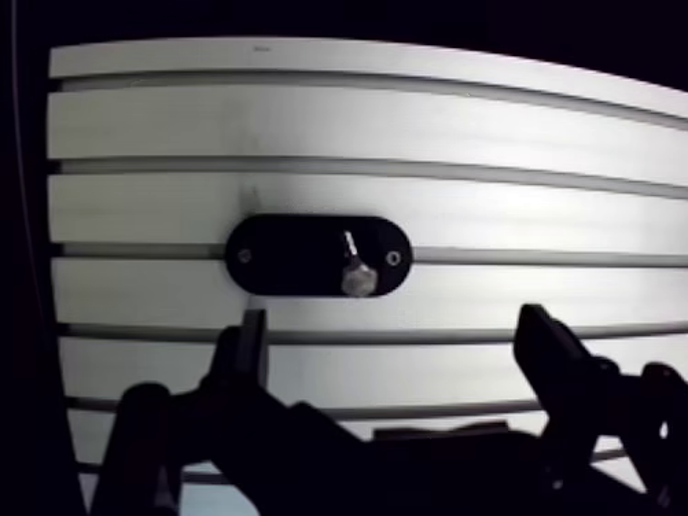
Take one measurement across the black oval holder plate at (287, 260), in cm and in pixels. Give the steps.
Actual size: about 10.4 cm
Edge pixels: (224, 254), (412, 257)
Size in pixels = sqrt((412 - 224)^2 + (257 - 254)^2) = 188 px
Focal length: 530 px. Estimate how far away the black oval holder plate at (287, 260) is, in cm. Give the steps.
Distance = focal length * actual size / size in pixels = 530 * 10.4 / 188 = 29.3 cm
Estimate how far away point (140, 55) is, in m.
0.276
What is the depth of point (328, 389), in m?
0.312
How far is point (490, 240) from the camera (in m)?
0.301
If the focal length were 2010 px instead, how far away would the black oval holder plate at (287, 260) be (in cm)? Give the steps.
Distance = focal length * actual size / size in pixels = 2010 * 10.4 / 188 = 111.2 cm
